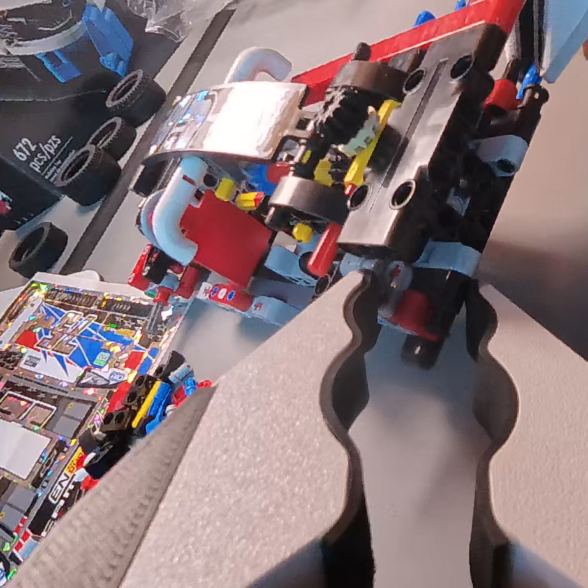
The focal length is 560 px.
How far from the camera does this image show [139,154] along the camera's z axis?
1.574ft

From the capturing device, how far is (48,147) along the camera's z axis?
1.695 feet

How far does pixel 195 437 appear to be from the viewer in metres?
0.09

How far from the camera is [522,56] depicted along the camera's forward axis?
152 mm

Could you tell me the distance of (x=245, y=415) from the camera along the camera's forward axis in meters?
0.09

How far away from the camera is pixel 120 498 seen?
8.1cm

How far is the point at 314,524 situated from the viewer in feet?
0.23
